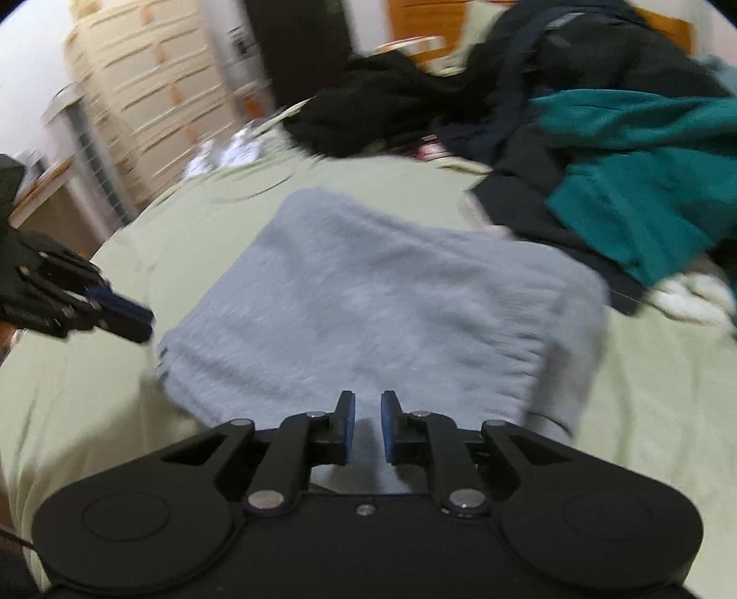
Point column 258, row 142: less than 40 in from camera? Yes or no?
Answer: yes
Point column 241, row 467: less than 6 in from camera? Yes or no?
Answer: yes
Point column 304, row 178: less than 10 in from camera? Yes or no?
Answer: no
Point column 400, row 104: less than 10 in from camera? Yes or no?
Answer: no
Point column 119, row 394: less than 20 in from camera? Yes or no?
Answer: yes
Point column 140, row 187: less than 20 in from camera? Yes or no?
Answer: no
